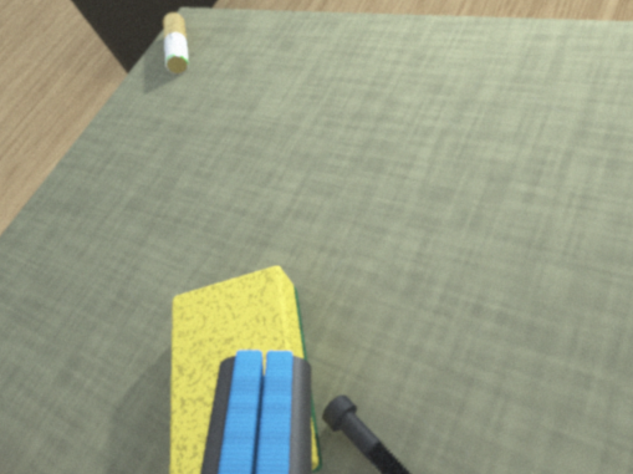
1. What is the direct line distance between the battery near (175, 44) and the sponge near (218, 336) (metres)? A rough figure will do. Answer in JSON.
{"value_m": 0.28}
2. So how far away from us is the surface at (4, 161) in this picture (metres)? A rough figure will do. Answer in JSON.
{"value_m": 1.67}
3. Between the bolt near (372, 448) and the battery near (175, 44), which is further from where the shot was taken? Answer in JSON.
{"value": "battery"}
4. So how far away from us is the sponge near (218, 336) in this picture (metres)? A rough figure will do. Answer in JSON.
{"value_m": 0.25}
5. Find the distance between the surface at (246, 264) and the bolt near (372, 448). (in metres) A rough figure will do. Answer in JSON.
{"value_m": 0.13}
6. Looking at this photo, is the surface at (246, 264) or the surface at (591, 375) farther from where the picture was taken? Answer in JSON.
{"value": "surface at (246, 264)"}
